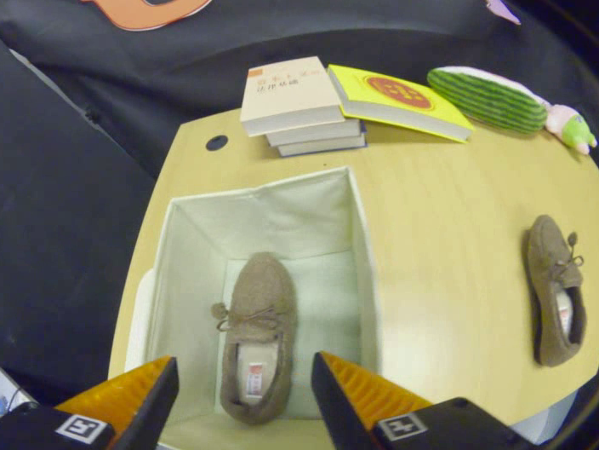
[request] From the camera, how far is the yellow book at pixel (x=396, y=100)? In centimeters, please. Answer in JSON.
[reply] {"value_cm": 43.4}
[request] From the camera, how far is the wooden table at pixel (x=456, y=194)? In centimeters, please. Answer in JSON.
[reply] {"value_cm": 42.0}
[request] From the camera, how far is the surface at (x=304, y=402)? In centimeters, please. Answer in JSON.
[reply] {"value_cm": 27.2}
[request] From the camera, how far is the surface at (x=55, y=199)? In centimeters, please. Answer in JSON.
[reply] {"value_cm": 57.6}
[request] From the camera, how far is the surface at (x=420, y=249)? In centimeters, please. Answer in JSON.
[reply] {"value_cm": 37.8}
